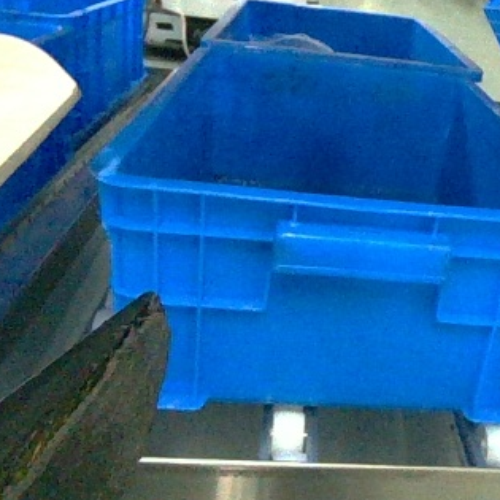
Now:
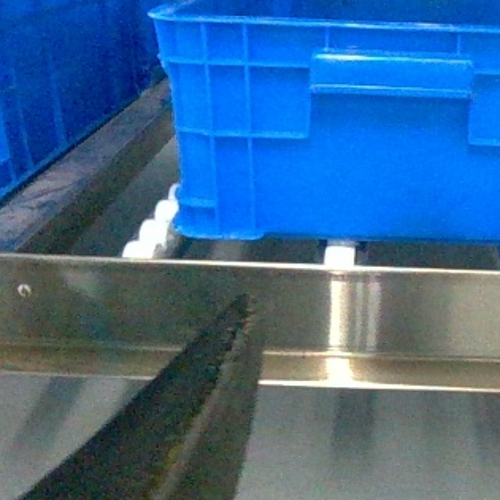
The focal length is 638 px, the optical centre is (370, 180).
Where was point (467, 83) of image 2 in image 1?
[442, 268]
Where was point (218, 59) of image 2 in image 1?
[169, 226]
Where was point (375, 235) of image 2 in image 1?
[327, 402]
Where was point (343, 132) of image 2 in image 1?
[303, 304]
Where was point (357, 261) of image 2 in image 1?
[307, 427]
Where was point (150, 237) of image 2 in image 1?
hidden
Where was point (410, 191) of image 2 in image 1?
[369, 362]
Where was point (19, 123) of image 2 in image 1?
out of view
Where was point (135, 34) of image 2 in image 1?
hidden
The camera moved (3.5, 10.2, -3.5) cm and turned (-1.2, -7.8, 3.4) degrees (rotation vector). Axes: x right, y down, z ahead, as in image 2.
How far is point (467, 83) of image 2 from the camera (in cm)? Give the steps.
Same point in image 1: (442, 268)
Lens distortion: small
With the camera's turn undone = (442, 268) rotated by (1.2, 7.8, -3.4) degrees = (536, 249)
Disparity in y = 249 - 83 = 166 px
Pixels from centre = 249 - 180 = 69 px
Depth = (focal length × move down - pixels from centre × move ahead) / disparity = (638 × 10.2 - 69 × (-3.5)) / 166 = (6507.6 - (-241.5)) / 166 = 6749.1 / 166 = 40.7 cm
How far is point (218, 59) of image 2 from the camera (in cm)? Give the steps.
Same point in image 1: (169, 226)
Lens distortion: small
With the camera's turn undone = (169, 226) rotated by (1.2, 7.8, -3.4) degrees = (264, 220)
Disparity in y = 220 - 59 = 161 px
Pixels from centre = 220 - 180 = 40 px
Depth = (focal length × move down - pixels from centre × move ahead) / disparity = (638 × 10.2 - 40 × (-3.5)) / 161 = (6507.6 - (-140)) / 161 = 6647.6 / 161 = 41.3 cm
